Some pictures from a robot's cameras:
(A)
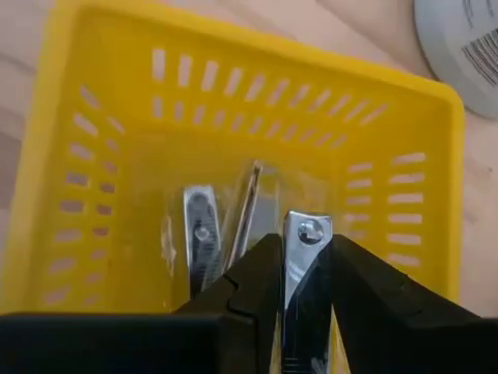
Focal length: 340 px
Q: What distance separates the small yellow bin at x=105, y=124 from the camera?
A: Around 10.4 cm.
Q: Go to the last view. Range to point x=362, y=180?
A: 13.3 cm, roughly.
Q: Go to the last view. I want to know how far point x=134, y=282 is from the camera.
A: Somewhere near 12.6 cm.
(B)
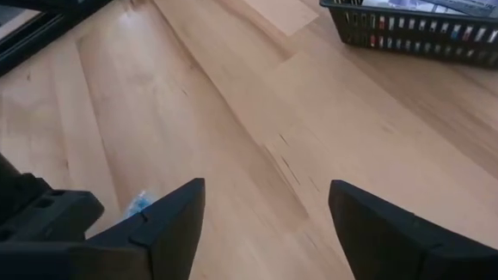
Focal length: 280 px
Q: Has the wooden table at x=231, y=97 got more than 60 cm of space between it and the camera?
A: Nope
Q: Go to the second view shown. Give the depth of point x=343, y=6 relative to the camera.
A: About 21.7 cm from the camera.
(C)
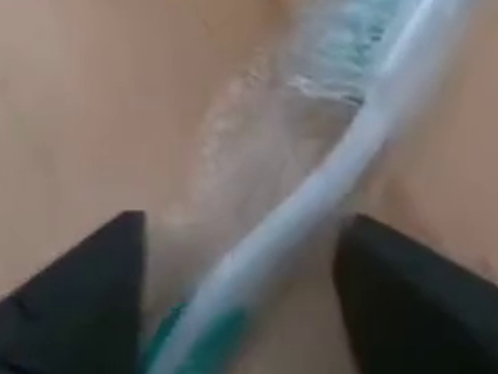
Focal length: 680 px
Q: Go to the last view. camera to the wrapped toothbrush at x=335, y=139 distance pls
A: The camera is 12.3 cm from the wrapped toothbrush at x=335, y=139.
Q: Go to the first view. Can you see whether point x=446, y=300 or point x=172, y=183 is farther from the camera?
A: Point x=172, y=183, by depth.
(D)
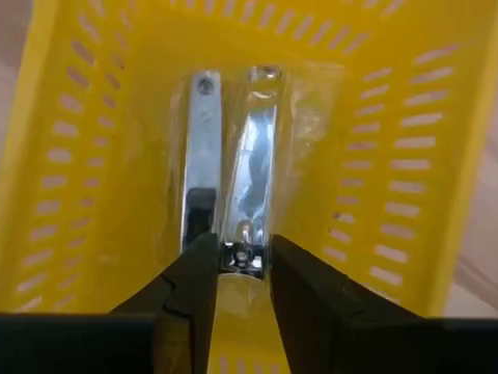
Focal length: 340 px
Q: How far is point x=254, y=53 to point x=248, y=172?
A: I get 5.2 cm.
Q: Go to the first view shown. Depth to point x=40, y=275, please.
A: Point x=40, y=275 sits about 7.5 cm away.
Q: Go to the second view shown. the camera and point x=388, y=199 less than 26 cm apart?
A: Yep
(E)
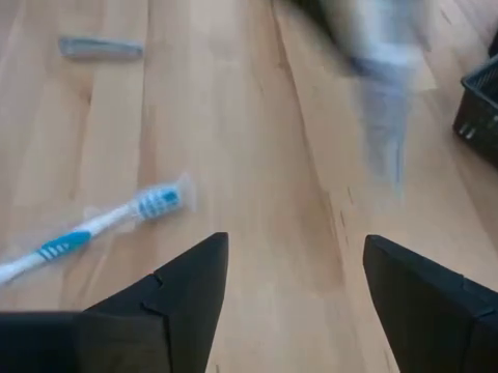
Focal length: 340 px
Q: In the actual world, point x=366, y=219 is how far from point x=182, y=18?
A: ~28.6 cm
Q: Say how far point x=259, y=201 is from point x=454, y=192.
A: Estimated: 15.0 cm.
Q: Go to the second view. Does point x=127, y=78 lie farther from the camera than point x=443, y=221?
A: Yep
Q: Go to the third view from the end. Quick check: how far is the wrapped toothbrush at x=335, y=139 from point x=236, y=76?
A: Looks like 2.3 cm.
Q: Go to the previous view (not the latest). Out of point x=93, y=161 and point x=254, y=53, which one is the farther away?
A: Point x=254, y=53 is the more distant one.
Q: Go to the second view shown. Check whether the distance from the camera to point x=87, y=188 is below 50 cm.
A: Yep
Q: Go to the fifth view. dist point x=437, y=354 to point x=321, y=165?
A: Somewhere around 20.9 cm.
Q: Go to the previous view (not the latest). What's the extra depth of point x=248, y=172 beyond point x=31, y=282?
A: About 2.6 cm further away.
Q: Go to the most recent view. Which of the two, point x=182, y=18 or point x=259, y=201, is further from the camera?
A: The more distant is point x=182, y=18.
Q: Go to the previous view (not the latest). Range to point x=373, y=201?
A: Close to 12.0 cm.
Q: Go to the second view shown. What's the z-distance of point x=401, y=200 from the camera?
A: Approximately 18.9 cm.
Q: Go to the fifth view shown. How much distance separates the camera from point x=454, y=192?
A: About 24.9 cm.
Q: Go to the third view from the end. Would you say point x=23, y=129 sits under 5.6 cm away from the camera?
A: Nope
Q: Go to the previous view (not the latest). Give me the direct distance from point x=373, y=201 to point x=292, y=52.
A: That's roughly 6.5 cm.
